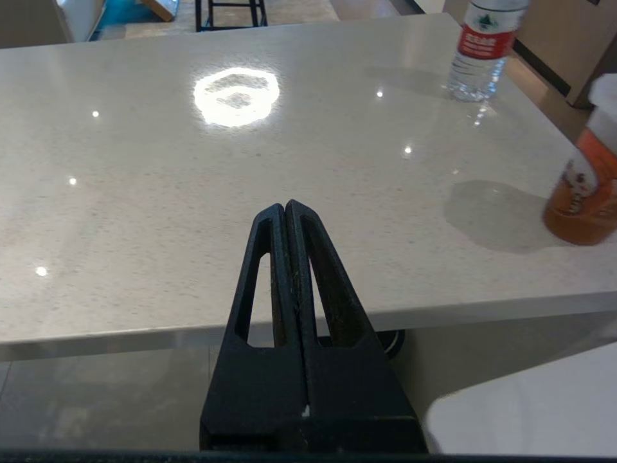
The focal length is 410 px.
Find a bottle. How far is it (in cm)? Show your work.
Location: (482, 48)
Edges: (459, 39), (508, 55)
Size in pixels = √((508 - 459)² + (55 - 39)²) = 52 px
Physical size ≈ 6.2 cm
Depth = focal length · physical size / size in pixels = 410 · 6.2 / 52 = 48.9 cm
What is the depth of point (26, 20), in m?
2.033
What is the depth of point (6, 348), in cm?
35.5
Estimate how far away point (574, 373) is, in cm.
40.3
